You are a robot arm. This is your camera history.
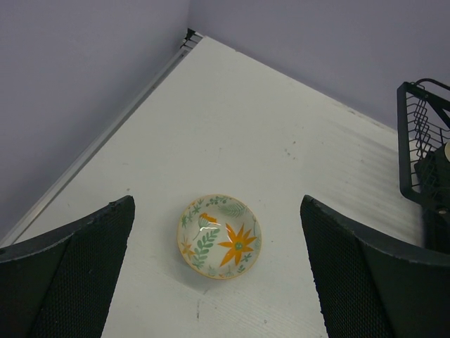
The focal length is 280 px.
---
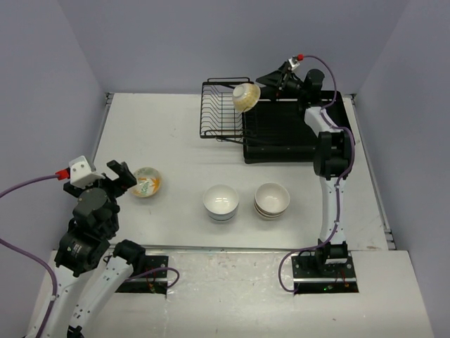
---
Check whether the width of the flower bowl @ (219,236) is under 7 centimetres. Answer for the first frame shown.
Nope.
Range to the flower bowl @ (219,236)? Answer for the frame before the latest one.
42.9 centimetres.
